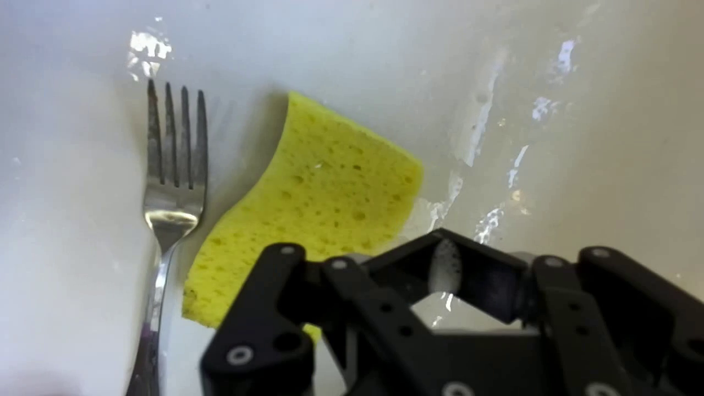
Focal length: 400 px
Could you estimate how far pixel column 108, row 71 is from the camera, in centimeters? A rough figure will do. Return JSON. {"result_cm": 17}
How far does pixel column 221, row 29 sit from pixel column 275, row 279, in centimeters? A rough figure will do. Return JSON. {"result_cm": 12}
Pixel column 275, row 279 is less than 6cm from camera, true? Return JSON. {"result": false}
